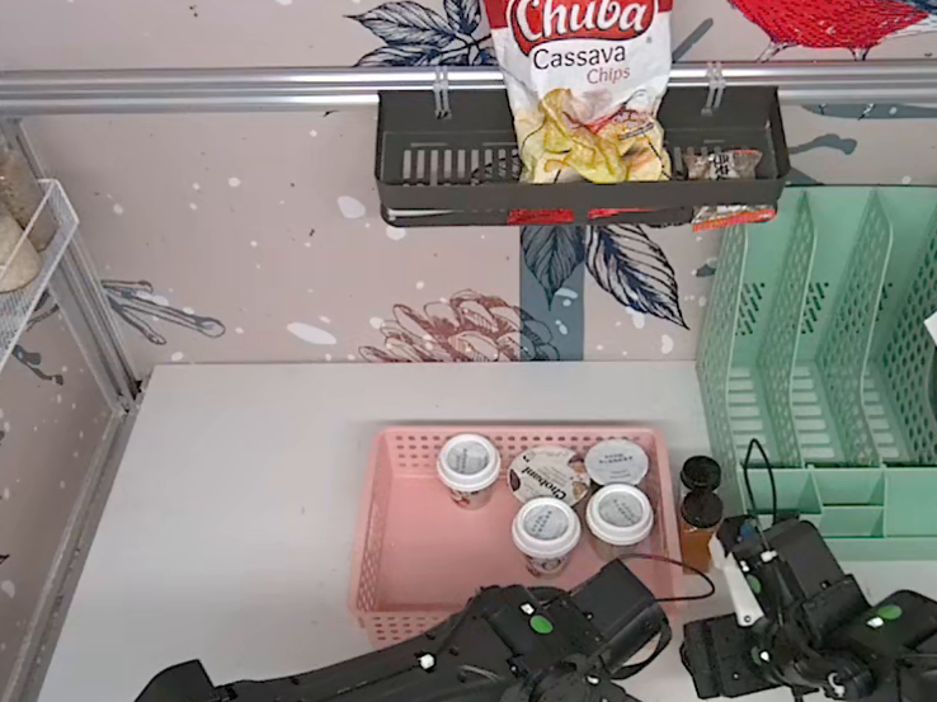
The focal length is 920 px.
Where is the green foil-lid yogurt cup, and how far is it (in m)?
(611, 462), 1.063 m
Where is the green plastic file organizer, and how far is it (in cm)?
(852, 349), 112.1 cm
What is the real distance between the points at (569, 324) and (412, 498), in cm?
32.7
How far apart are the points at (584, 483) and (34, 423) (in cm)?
65.0
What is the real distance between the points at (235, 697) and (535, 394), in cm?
81.2
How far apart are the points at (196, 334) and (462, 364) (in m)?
0.36
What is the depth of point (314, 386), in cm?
123.4
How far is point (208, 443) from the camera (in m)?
1.17
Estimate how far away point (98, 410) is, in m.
1.27
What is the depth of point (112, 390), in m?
1.25
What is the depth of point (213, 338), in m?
1.24
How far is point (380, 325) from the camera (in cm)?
123.4
